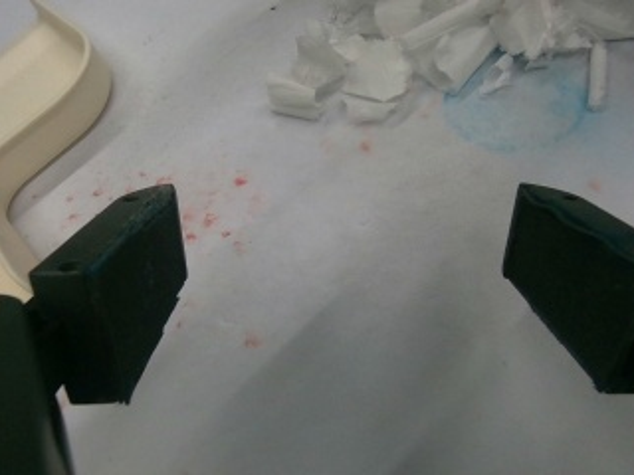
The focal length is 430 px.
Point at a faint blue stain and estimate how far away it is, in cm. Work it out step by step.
Pixel: (520, 119)
Endpoints: (444, 102), (585, 102)
Size in pixels = 585 - 444 = 141 px
Real size ≈ 4.5 cm
Distance from the camera = focal length × real size / size in pixels = 430 × 4.5 / 141 = 13.7 cm
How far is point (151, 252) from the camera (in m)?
0.084
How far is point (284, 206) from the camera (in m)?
0.144
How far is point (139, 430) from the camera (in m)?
0.118
